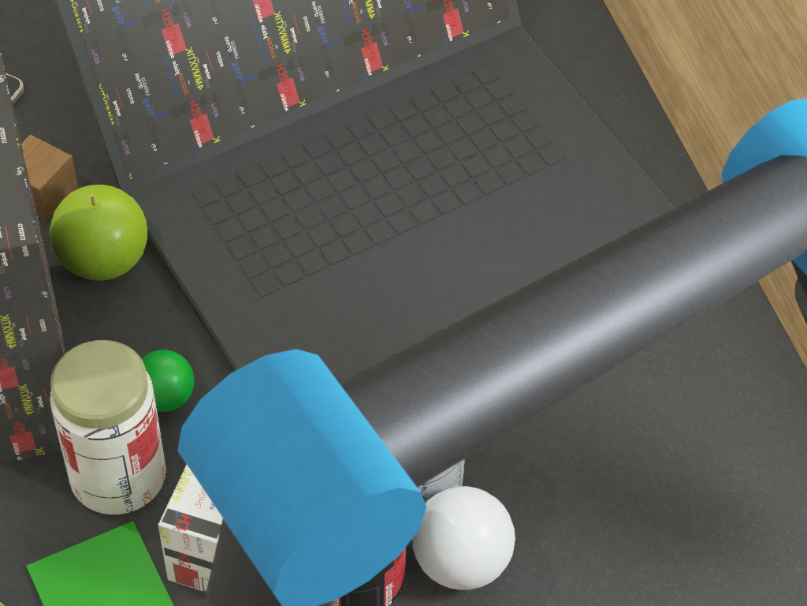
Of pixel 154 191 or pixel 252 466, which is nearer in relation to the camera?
pixel 252 466

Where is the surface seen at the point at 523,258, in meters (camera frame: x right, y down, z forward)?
(0.088, -0.033, 1.415)

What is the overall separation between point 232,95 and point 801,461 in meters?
0.499

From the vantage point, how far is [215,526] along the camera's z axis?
1.209 m

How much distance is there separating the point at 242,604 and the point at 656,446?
65.5 cm

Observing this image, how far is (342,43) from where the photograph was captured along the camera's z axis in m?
1.484

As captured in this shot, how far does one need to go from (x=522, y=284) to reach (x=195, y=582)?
12.93 inches

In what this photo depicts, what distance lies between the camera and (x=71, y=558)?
1275 mm

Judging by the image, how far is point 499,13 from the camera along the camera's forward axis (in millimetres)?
1539

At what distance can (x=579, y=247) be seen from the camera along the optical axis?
4.664 feet

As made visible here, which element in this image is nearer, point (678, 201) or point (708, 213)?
point (708, 213)

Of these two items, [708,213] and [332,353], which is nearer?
[708,213]

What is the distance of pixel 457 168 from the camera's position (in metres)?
1.463

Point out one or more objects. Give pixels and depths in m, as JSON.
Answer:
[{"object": "jar", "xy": [108, 427], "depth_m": 1.210}]

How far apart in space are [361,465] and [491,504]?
575mm

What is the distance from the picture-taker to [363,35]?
4.889ft

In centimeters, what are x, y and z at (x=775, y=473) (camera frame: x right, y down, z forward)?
(25.5, 11.7, 132.5)

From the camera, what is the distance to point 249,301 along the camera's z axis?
138.8cm
